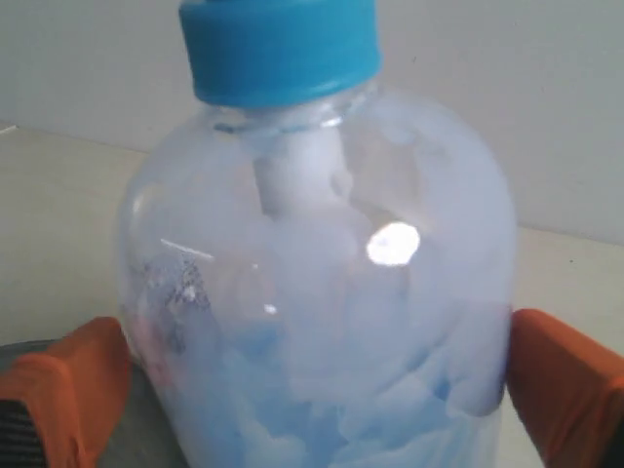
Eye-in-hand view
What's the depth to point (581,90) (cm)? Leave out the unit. 29.2
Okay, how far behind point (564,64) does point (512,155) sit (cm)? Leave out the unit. 4.9
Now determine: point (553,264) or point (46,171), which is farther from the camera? point (46,171)
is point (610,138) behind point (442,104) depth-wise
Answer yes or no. no
